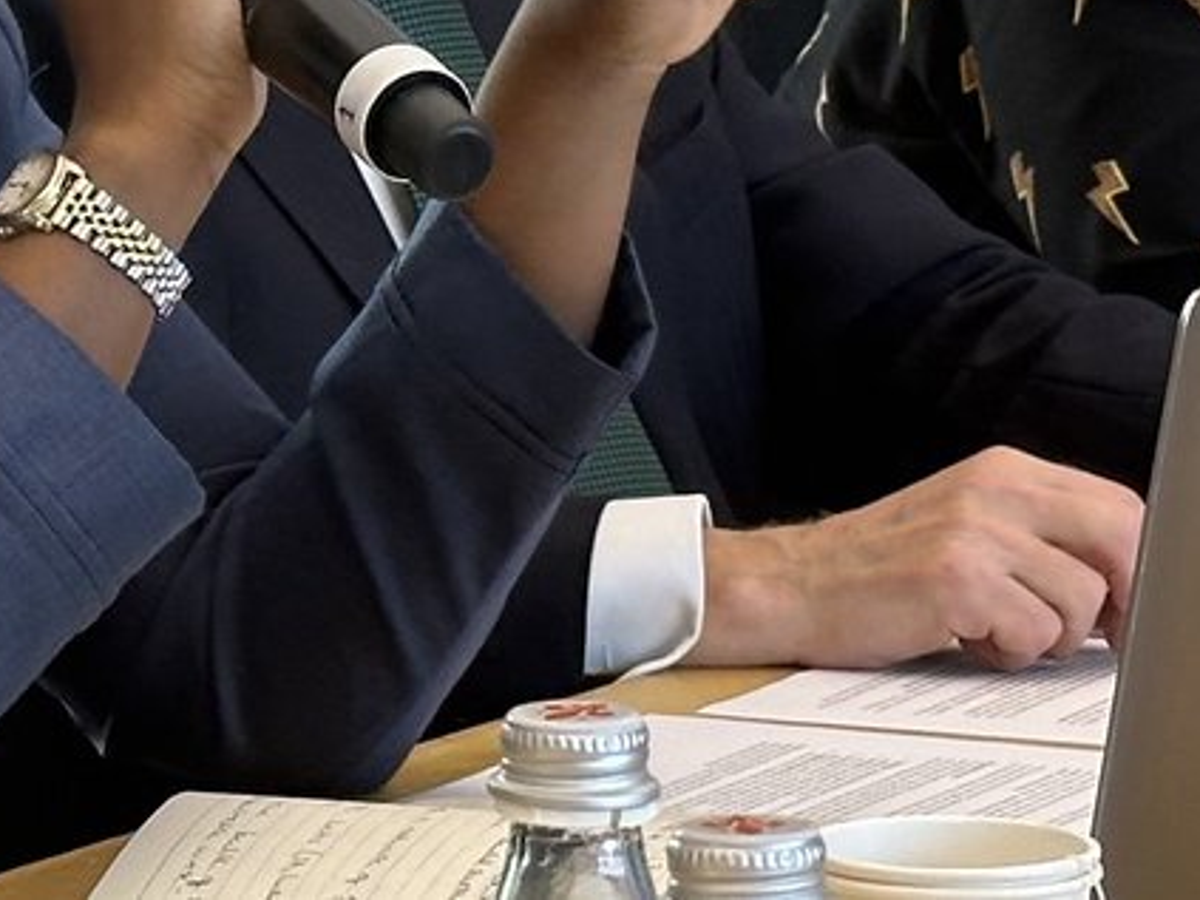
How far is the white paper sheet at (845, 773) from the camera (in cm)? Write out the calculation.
Opposite edges: (651, 769), (1099, 773)
True size ≈ 14.8 cm
Apparent size = √((1099 - 651)² + (773 - 769)²) = 448 px
Focal length ≈ 9620 px
Depth = focal length × true size / apparent size = 9620 × 14.8 / 448 = 317.8 cm
